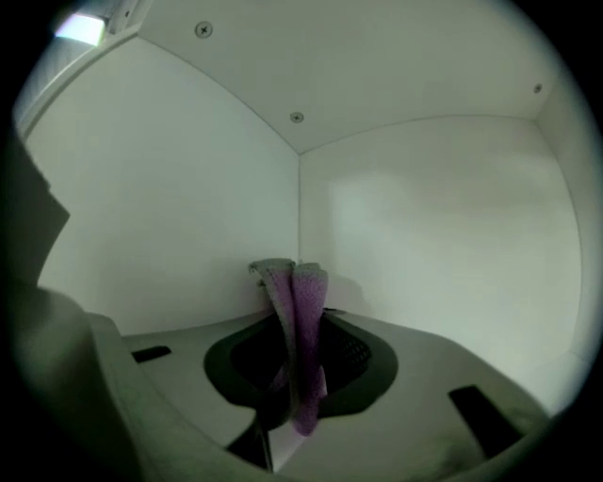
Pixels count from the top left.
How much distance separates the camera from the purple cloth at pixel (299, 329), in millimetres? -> Looks like 90 millimetres.
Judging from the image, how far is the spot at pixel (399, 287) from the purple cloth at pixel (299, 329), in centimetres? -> About 10.0 centimetres, straight-line.
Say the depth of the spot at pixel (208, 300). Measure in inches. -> Somewhere near 3.1 inches.
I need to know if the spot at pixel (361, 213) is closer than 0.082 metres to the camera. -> No.
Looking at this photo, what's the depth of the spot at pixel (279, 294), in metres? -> Roughly 0.087 metres.
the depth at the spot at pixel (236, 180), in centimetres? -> Somewhere near 10.9 centimetres.
